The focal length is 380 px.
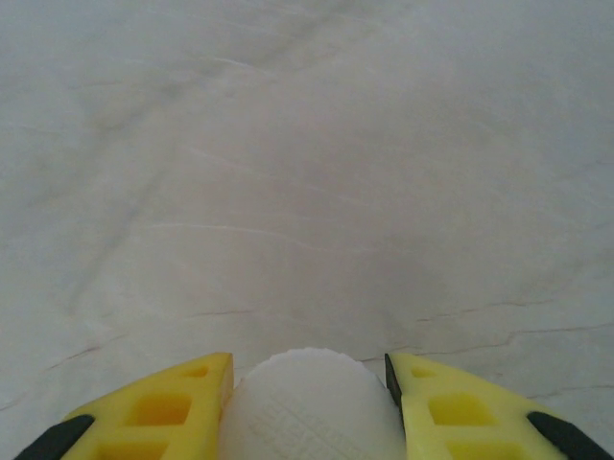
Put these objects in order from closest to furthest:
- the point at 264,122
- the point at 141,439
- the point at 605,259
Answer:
the point at 141,439 < the point at 605,259 < the point at 264,122

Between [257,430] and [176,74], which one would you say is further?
[176,74]

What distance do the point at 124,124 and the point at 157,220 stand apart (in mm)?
41

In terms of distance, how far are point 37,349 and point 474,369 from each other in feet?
0.503

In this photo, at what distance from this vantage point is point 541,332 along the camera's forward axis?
10.3cm

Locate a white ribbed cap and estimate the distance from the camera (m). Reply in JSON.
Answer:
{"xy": [312, 412], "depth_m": 0.068}

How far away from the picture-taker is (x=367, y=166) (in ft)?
0.391

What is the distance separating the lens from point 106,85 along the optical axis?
146 millimetres

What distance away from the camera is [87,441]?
0.056m

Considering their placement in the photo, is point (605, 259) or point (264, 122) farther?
point (264, 122)

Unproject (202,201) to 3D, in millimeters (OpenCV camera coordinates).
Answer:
(-35, -10, 131)

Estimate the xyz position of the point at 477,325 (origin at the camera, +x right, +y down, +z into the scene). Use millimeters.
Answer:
(50, 27, 107)

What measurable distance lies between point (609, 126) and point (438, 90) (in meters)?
0.047

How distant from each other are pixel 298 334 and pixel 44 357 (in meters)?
0.099

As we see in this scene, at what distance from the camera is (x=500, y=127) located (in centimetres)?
11.1

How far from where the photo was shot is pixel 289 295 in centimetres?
12.1

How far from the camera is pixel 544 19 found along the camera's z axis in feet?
0.365

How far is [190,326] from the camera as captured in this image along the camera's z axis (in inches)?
5.03
